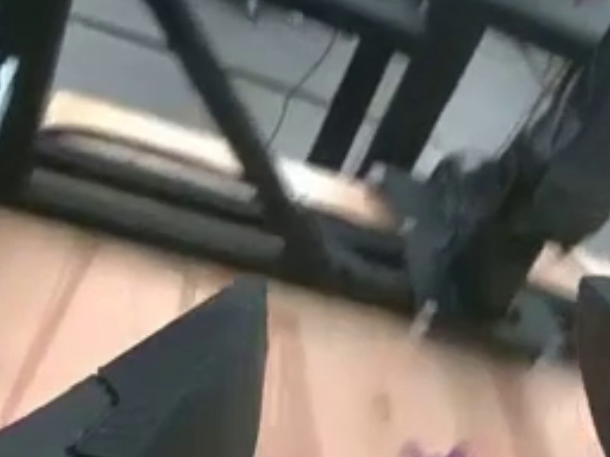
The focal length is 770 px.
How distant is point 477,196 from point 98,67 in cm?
214.0

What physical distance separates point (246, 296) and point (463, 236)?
1.659ft

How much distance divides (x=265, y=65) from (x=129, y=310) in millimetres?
2607

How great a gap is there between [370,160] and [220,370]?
111.6 centimetres

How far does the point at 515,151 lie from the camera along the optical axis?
537mm

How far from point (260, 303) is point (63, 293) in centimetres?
40.6

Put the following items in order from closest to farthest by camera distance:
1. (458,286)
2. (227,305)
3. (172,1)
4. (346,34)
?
(227,305), (172,1), (458,286), (346,34)

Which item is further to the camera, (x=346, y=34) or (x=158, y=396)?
(x=346, y=34)

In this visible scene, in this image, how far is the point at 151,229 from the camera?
539 mm

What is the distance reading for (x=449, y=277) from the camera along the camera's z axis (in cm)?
59.3

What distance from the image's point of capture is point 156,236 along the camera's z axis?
1.775 feet

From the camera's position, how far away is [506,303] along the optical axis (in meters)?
0.588

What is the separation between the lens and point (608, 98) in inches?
19.25

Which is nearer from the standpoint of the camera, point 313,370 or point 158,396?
point 158,396

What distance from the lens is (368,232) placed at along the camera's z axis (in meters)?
0.631

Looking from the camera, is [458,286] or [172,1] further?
[458,286]

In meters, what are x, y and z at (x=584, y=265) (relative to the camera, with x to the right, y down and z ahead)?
(0.278, 0.036, 0.756)

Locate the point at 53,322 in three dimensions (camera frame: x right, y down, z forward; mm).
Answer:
(-144, 53, 461)

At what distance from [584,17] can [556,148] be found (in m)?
0.650

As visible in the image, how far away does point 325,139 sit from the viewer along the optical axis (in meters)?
1.614

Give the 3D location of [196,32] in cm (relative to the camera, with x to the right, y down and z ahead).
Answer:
(-6.4, -11.7, 45.8)

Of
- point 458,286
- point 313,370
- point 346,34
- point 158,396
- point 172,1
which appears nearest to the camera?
point 158,396

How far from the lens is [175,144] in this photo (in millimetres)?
649
